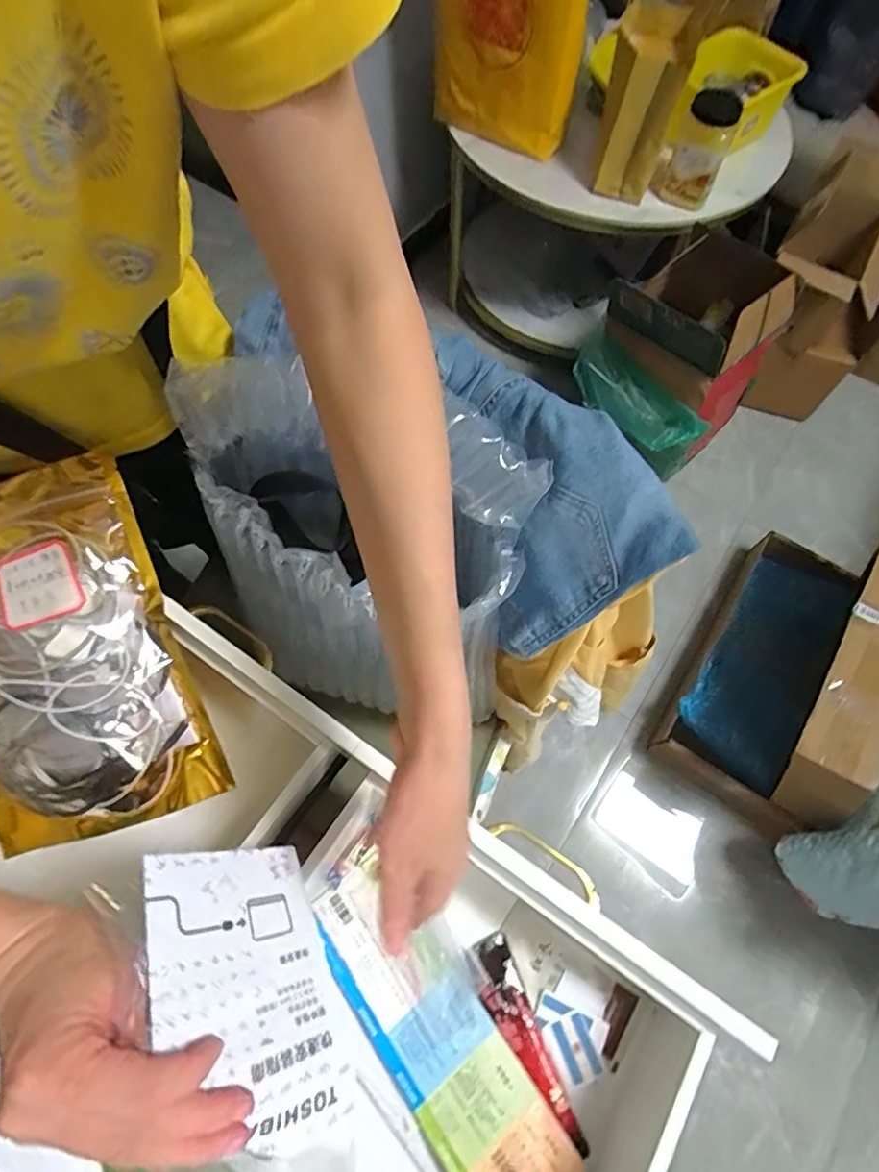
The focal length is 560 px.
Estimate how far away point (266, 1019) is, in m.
0.286
